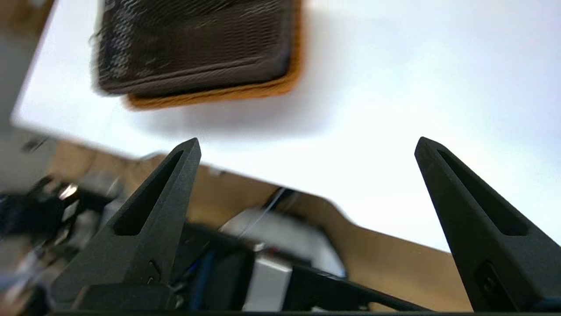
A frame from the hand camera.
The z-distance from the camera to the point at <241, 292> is 40.8 centimeters.
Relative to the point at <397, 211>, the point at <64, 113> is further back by 25.5 centimeters.
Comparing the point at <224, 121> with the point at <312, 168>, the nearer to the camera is the point at <312, 168>.
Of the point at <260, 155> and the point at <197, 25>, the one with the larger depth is the point at <197, 25>.
